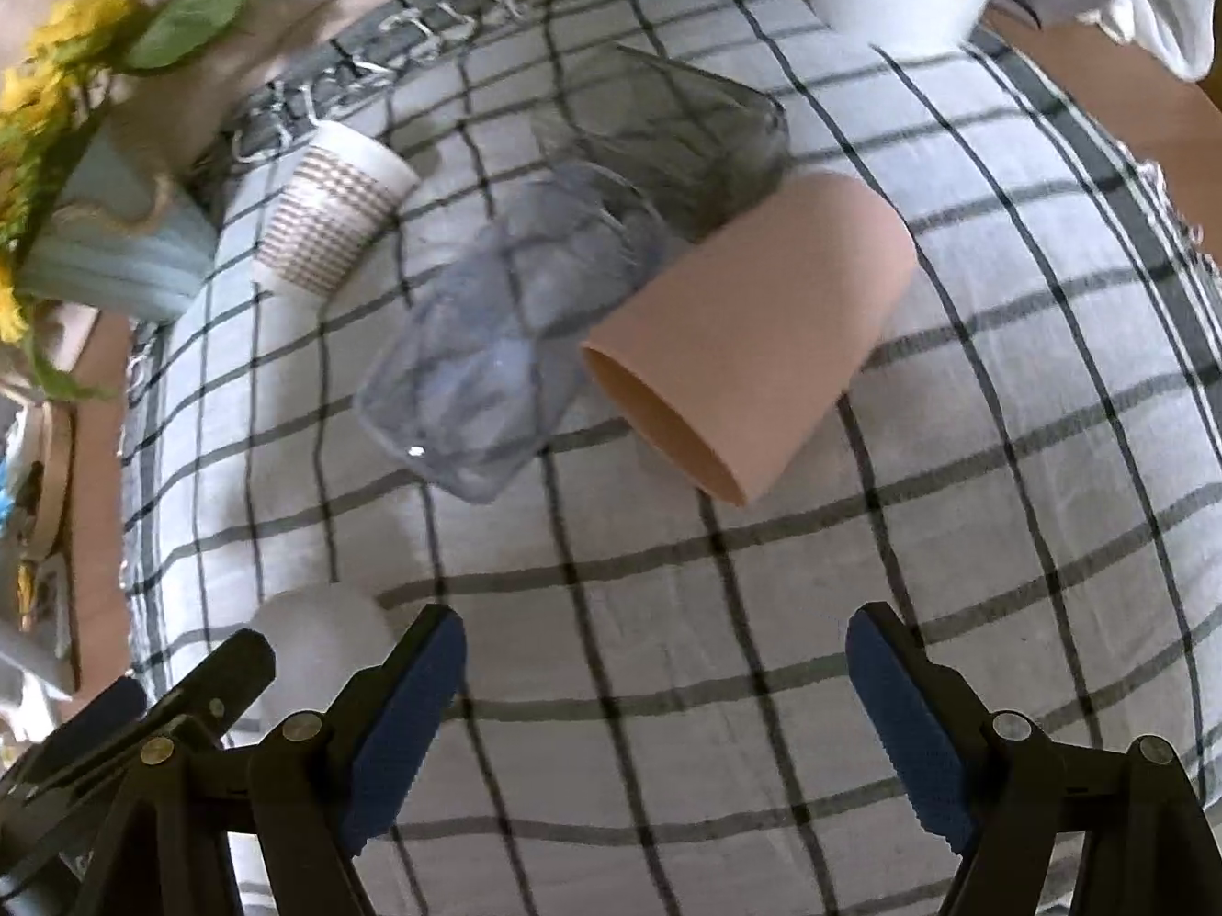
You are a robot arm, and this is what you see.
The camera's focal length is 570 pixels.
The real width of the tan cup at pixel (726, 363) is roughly 6.4 cm.
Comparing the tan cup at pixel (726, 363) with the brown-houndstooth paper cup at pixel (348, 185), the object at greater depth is the brown-houndstooth paper cup.
